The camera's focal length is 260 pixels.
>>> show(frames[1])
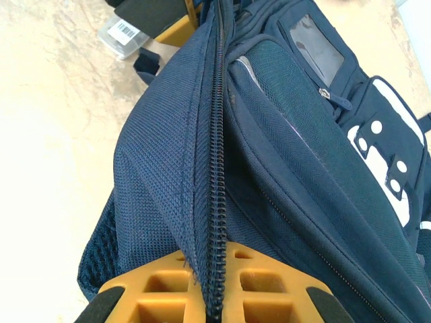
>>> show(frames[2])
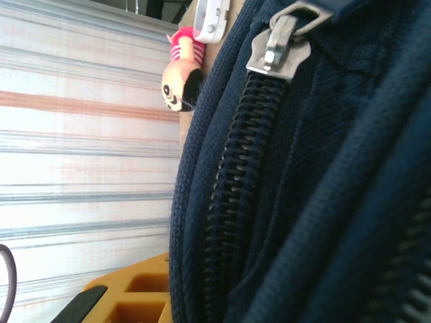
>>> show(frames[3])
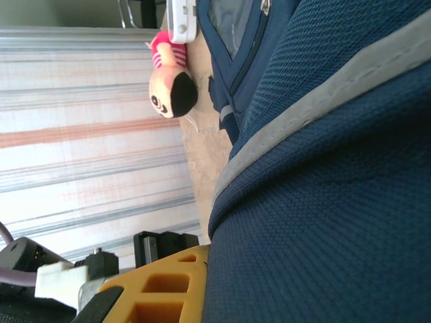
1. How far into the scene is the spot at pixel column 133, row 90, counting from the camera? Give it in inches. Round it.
Somewhere near 28 in.
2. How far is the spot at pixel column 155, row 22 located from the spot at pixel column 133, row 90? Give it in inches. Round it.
92 in or so.
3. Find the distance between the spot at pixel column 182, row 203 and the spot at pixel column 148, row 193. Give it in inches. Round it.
Around 4 in.
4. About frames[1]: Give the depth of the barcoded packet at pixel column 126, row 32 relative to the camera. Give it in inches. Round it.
It's roughly 12 in from the lens.
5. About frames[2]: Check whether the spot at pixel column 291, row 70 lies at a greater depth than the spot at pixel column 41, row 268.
No
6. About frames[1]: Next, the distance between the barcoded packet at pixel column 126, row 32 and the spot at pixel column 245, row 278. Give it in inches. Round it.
Best guess: 13 in.
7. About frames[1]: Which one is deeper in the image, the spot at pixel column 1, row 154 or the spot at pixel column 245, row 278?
The spot at pixel column 1, row 154 is further.
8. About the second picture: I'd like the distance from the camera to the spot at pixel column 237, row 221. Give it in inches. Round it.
Around 3 in.
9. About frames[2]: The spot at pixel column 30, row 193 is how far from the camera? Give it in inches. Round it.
It's 22 in away.
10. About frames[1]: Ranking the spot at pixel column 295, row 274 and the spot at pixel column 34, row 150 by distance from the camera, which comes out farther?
The spot at pixel column 34, row 150 is the farther one.
